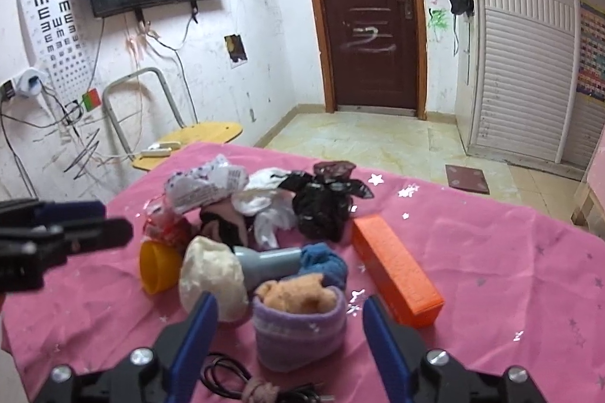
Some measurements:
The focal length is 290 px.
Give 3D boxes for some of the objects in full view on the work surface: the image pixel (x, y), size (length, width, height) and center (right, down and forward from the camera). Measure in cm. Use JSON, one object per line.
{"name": "purple fabric basket", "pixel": [287, 342], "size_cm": [4.9, 3.0, 3.8], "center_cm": [0.0, 7.5, 14.6]}

